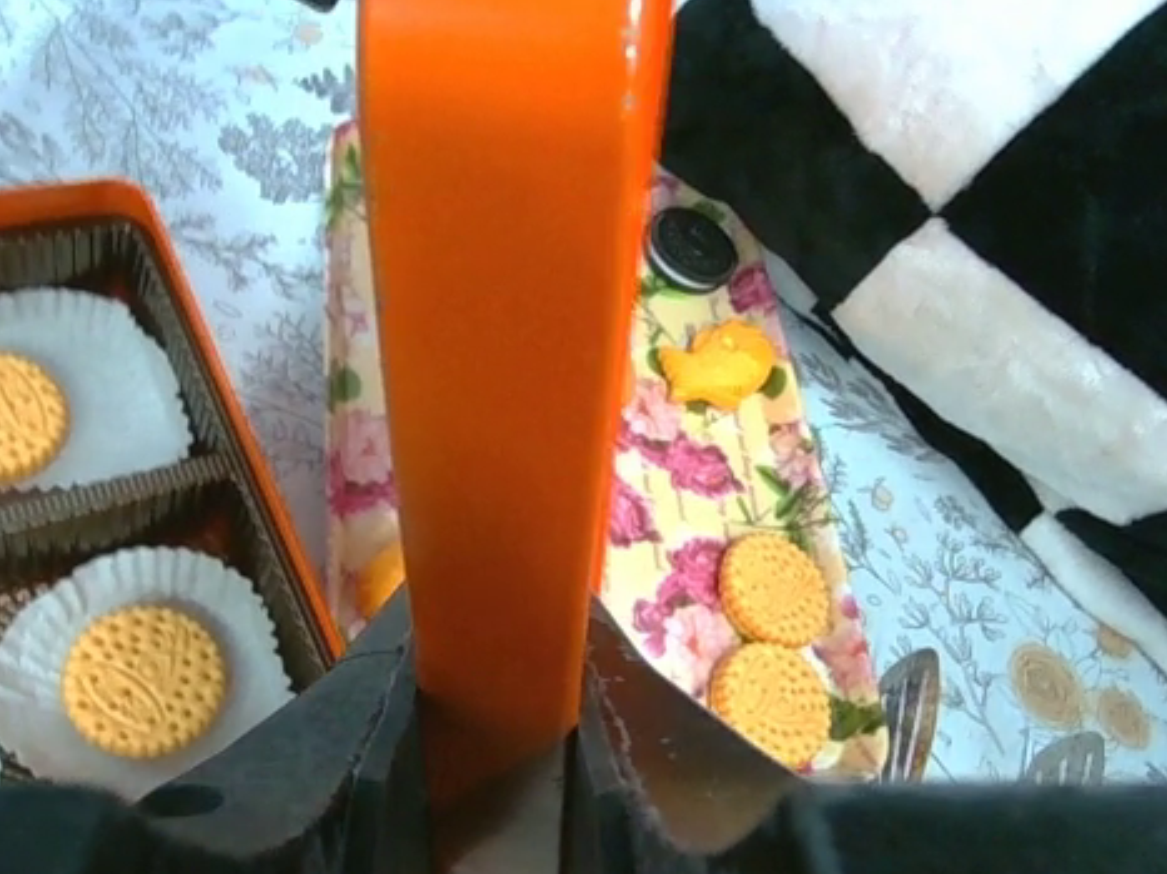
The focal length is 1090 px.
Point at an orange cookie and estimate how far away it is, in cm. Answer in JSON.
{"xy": [775, 592], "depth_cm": 42.8}
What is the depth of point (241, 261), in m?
0.438
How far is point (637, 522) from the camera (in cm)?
43.7
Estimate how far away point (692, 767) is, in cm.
8.2
